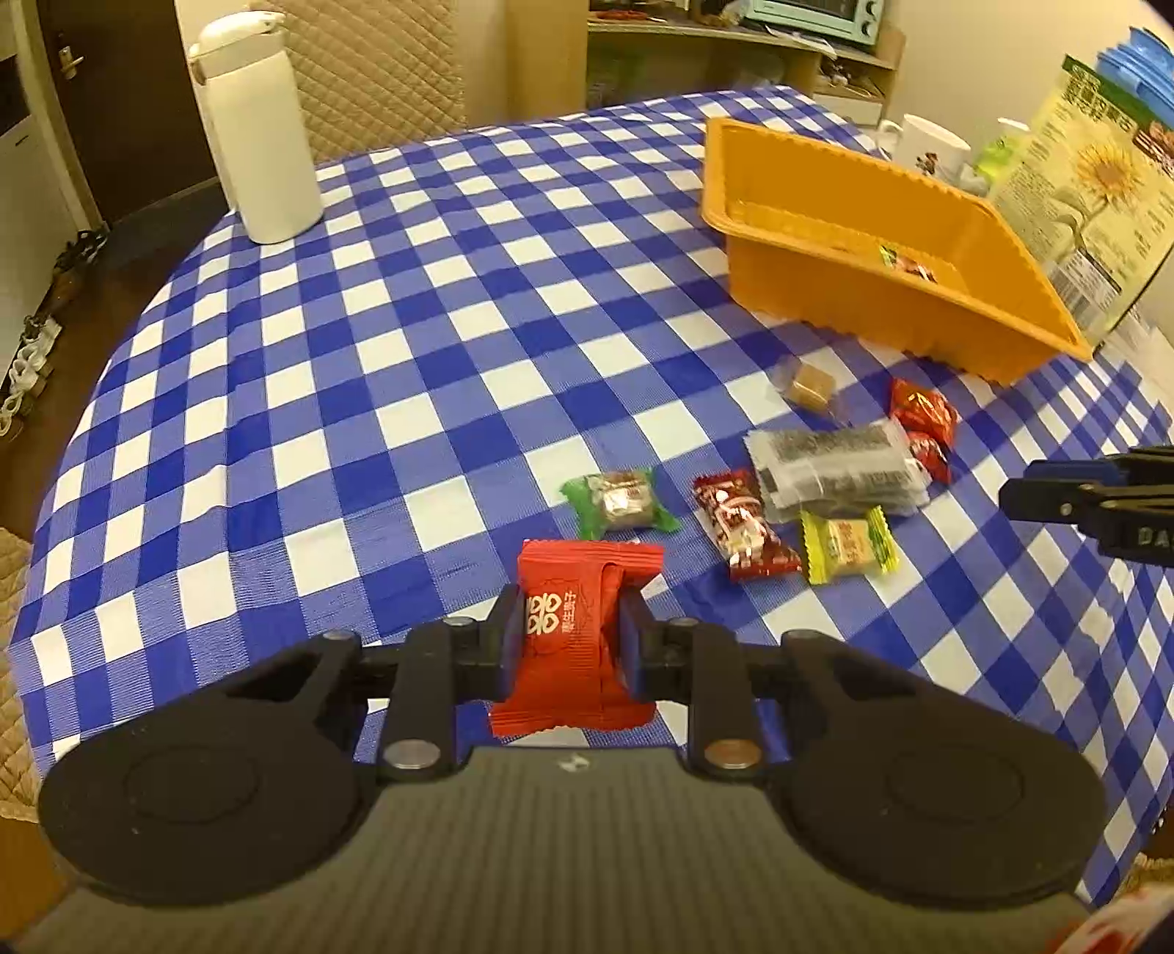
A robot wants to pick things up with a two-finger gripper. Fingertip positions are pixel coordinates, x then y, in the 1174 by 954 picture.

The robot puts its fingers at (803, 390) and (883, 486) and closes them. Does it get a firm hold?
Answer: No

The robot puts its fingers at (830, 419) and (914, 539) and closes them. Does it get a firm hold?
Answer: Yes

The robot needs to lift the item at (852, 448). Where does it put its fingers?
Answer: [[825, 424], [910, 538]]

